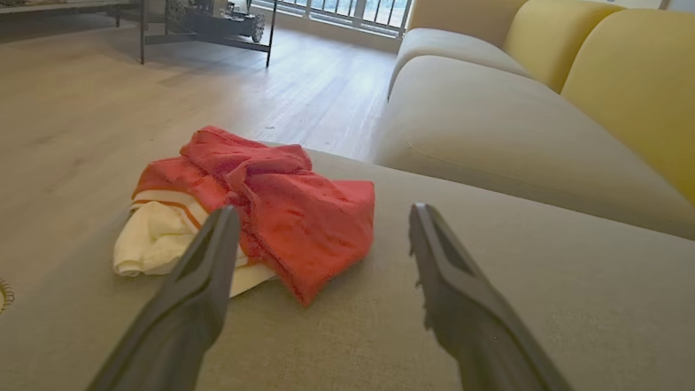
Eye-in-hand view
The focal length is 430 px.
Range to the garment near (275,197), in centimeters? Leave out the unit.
31.2
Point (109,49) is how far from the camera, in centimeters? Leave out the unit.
210.6
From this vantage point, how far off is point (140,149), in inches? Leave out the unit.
49.5
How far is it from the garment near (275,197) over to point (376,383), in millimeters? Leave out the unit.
140
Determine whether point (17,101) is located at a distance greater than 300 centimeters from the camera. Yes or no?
no
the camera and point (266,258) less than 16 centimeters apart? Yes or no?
no
